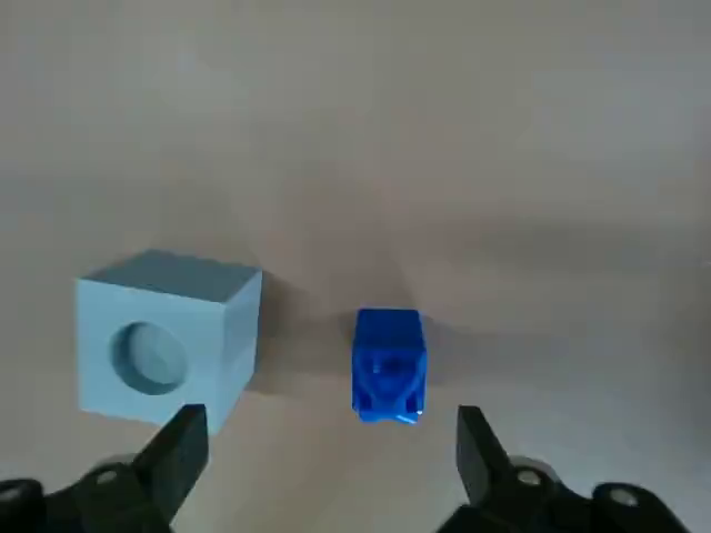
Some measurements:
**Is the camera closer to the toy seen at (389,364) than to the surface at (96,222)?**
yes

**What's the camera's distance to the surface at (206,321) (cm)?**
25.4

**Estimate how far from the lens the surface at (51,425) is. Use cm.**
37.0

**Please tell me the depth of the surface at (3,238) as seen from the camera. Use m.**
0.327

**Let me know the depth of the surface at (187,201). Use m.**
0.311

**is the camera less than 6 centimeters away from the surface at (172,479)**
no

